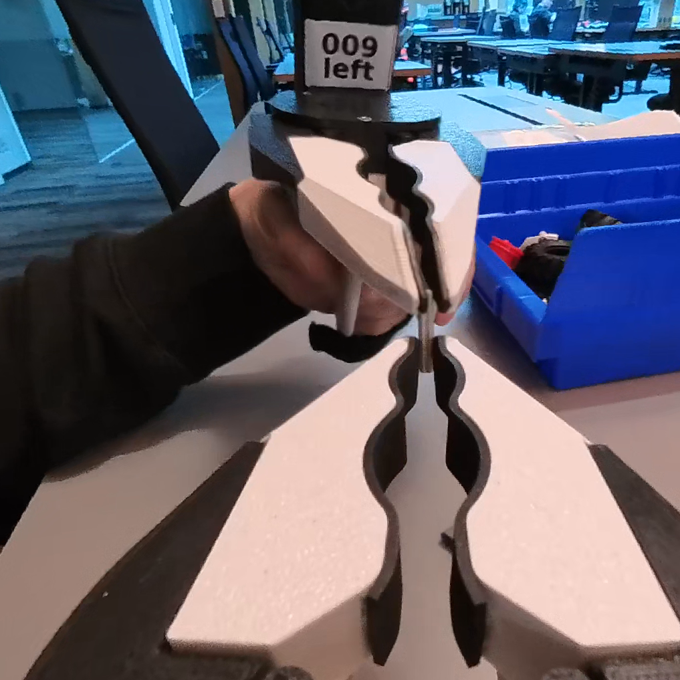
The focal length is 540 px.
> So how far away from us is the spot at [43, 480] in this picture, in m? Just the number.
0.301
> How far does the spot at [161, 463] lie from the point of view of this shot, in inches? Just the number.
11.7
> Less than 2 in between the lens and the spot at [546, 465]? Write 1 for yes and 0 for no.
0
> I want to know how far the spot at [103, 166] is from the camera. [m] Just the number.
5.112
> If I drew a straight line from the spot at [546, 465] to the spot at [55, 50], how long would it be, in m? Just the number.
6.161
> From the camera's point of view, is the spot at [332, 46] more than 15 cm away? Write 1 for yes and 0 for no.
1
